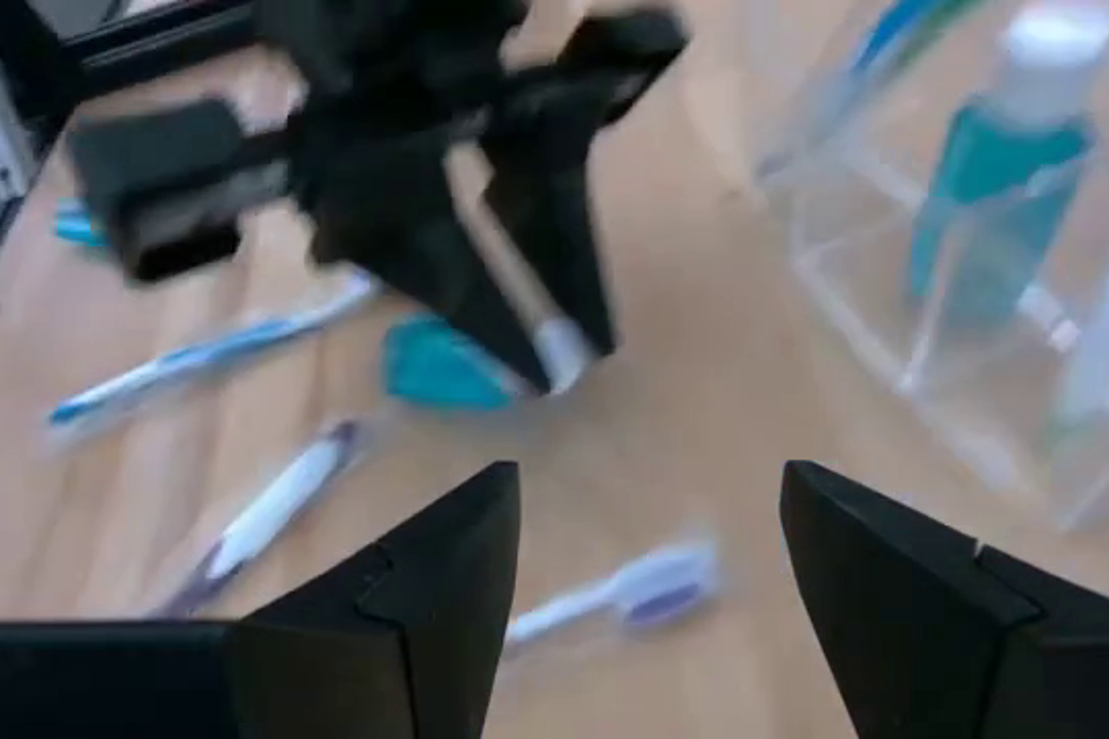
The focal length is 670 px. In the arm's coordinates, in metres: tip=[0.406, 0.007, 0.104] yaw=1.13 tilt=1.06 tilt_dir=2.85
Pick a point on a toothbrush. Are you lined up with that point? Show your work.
Toothbrush: pixel (662, 586)
Spot straight below the gripper: (717, 657)
Offset right in the picture ~ -0.013 m
Offset up in the picture ~ 0.018 m
Picture right, in the arm's axes = (cos(yaw), sin(yaw)) = (cos(1.13), sin(1.13)) = (0.427, 0.904)
Picture up, in the arm's axes = (-sin(yaw), cos(yaw)) = (-0.904, 0.427)
Move = offset right * picture right + offset up * picture up = -0.013 * (0.427, 0.904) + 0.018 * (-0.904, 0.427) = (-0.022, -0.004) m
Goal = tip + move = (0.406, 0.007) + (-0.022, -0.004) = (0.384, 0.003) m
Distance to move = sqrt((-0.022)**2 + (-0.004)**2) = 0.022 m
Lined up (within 0.02 m)? 0.022 >= 0.02, so no
